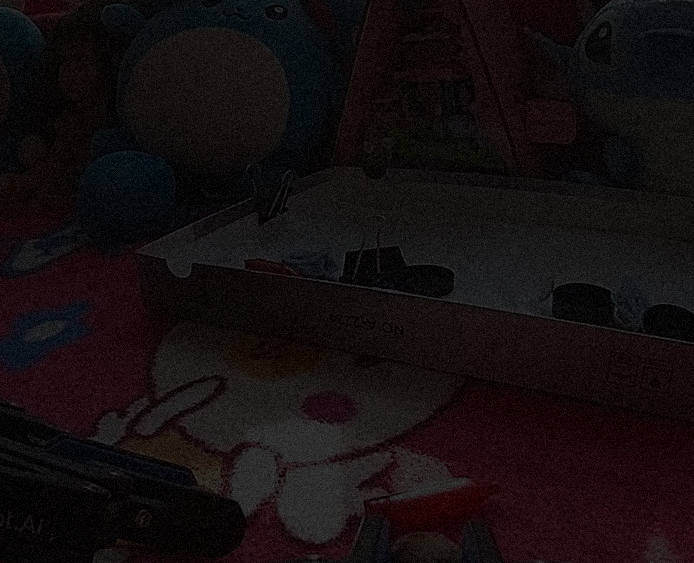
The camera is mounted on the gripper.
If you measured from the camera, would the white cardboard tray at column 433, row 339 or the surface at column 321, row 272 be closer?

The white cardboard tray at column 433, row 339.

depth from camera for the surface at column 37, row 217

24.0 inches.

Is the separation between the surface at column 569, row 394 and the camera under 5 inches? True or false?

False.

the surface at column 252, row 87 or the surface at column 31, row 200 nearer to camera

The surface at column 252, row 87.

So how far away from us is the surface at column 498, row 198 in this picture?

19.0 inches.

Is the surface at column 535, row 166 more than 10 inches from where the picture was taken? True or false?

True.

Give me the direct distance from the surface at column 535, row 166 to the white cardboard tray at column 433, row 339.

10.5 inches.

